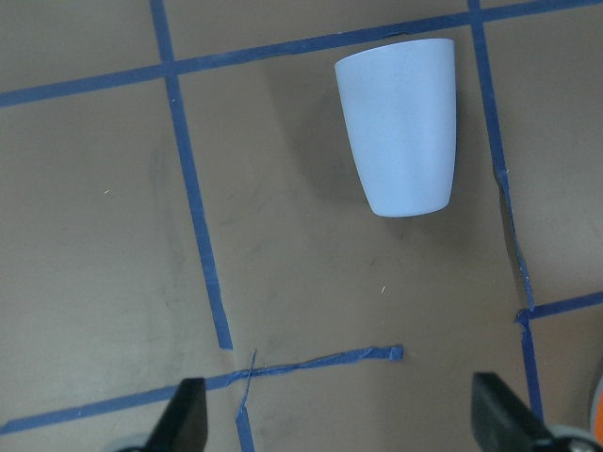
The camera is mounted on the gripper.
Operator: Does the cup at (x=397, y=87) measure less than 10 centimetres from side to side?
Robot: yep
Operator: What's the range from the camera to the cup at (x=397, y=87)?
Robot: 10.8 inches
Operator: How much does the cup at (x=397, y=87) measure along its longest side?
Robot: 4.3 inches
